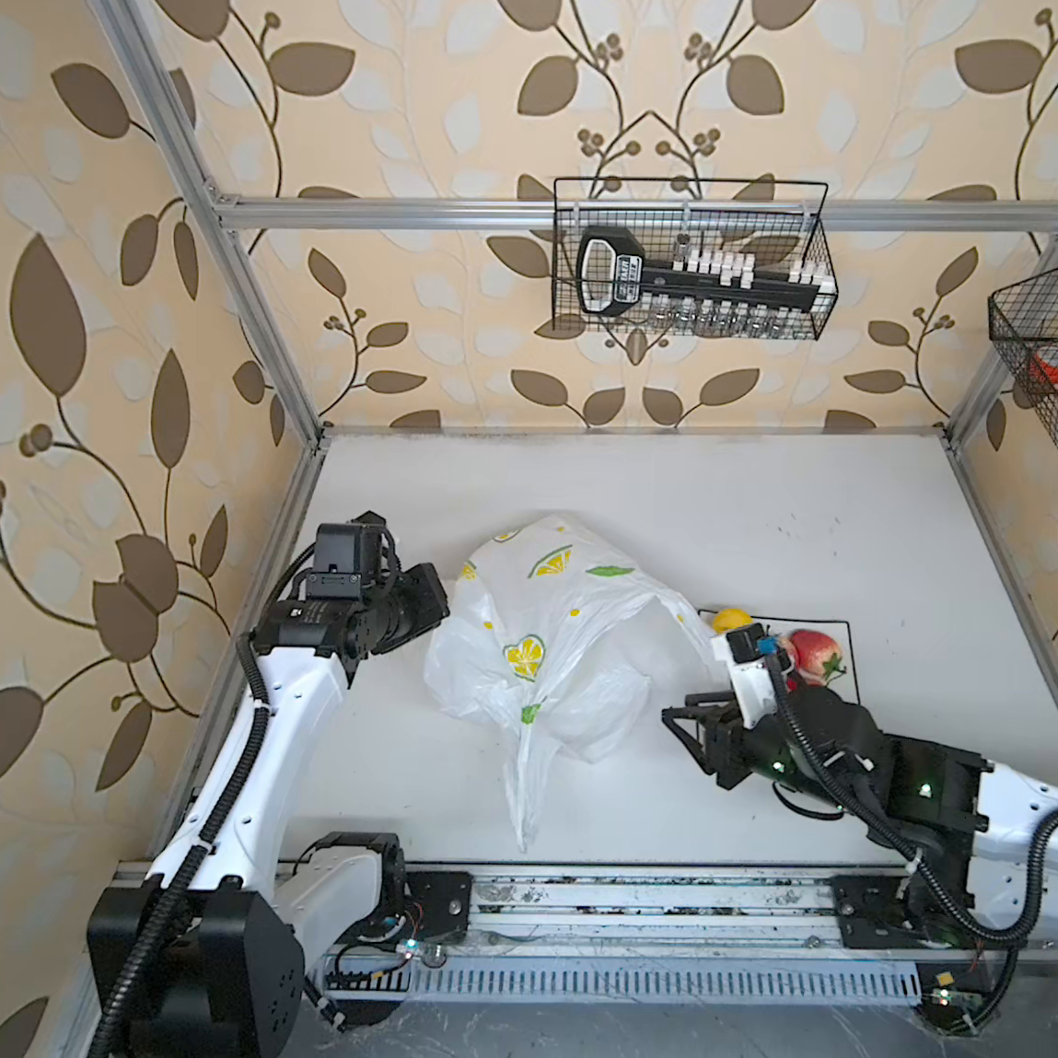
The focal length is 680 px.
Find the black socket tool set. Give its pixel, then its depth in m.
(614, 278), 0.864 m
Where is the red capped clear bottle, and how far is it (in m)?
(1052, 365), 0.895 m
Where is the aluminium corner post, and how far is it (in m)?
(983, 390), 1.171 m
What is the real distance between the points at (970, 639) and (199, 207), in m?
1.226
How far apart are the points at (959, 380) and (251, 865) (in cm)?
121.4
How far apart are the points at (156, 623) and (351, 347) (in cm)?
51.7
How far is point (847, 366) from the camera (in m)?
1.148
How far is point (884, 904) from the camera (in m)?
0.752
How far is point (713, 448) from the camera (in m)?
1.210
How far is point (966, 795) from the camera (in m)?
0.529
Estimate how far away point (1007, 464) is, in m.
1.164
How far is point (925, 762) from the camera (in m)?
0.555
